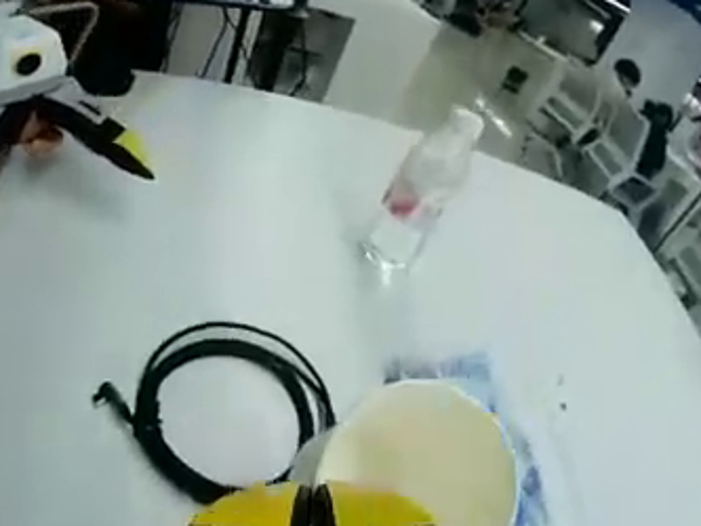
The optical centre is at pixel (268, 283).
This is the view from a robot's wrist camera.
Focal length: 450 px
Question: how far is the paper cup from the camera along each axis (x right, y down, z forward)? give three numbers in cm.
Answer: (3.6, 4.8, 13.0)

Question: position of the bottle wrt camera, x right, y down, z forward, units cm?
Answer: (11.2, -10.1, 36.0)

